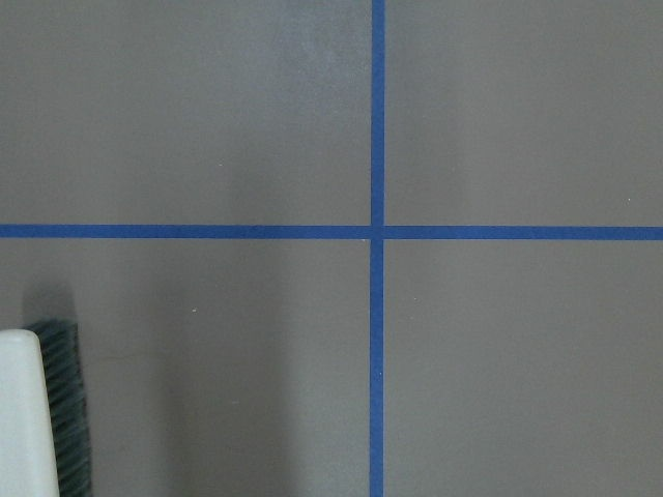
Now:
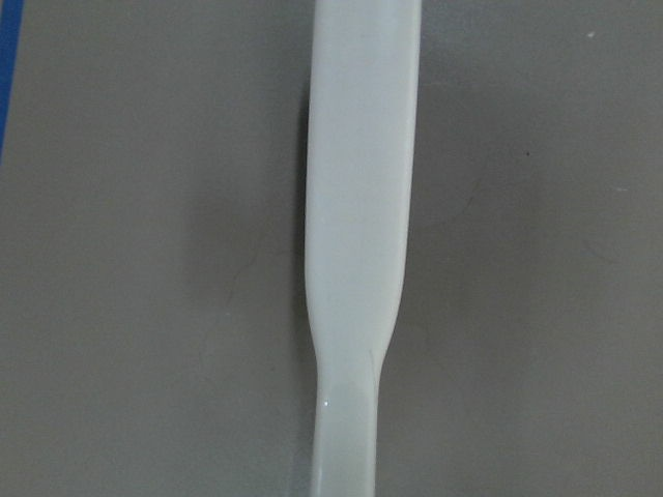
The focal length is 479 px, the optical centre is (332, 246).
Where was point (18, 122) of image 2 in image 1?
out of view
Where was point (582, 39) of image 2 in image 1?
[193, 312]
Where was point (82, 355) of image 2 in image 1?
out of view
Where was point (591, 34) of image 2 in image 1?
[197, 308]
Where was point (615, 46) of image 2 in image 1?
[215, 312]
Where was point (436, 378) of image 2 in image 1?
out of view
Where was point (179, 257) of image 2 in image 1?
out of view
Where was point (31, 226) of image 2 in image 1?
out of view
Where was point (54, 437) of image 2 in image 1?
out of view
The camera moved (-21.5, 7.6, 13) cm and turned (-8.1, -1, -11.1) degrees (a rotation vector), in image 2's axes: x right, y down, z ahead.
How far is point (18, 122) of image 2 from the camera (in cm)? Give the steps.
Match in image 1: out of view, so can't triangulate
Estimated depth ≈ 23.4 cm
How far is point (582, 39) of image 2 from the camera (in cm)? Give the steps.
Match in image 1: (193, 312)
Lens distortion: small
Corrected for the turn = (193, 312) rotated by (8.1, 1, 11.1) degrees = (199, 217)
Shift in x = 199 - 582 = -383 px
Pixels from centre = 199 - 332 = -133 px
Depth = (focal length * move right - pixels from centre * move ahead) / shift = (479 * (-21.5) - (-133) * 13) / (-383) = (-10298.5 - (-1729)) / (-383) = -8569.5 / (-383) = 22.4 cm
